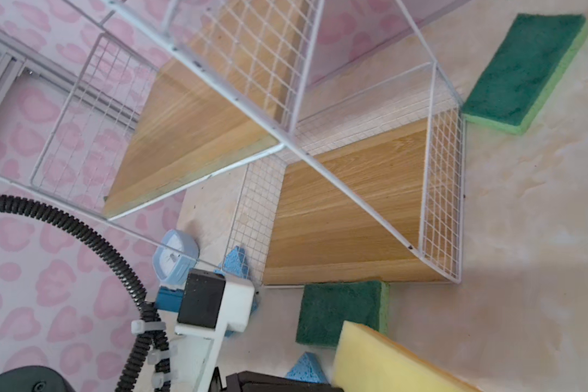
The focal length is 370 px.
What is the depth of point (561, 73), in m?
0.362
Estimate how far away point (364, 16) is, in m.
0.572
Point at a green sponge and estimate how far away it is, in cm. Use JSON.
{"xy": [540, 45], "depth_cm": 37.0}
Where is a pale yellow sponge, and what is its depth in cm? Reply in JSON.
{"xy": [387, 381], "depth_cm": 24.4}
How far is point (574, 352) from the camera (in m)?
0.282
